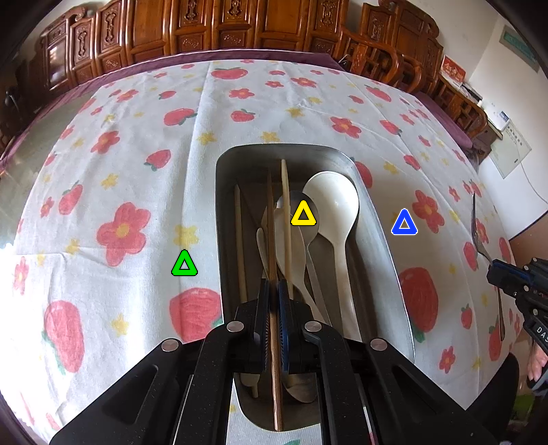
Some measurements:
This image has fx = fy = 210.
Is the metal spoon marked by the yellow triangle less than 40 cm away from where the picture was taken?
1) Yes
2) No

1

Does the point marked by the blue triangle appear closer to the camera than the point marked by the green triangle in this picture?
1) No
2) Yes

1

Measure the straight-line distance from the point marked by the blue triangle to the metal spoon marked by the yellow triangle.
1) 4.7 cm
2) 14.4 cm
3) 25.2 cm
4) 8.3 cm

2

